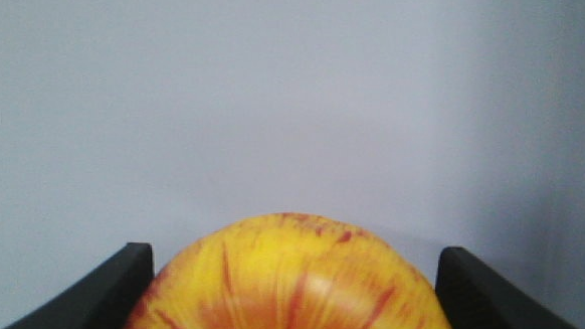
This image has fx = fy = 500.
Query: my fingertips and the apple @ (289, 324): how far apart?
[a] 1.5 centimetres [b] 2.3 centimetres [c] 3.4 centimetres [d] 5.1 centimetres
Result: [c]
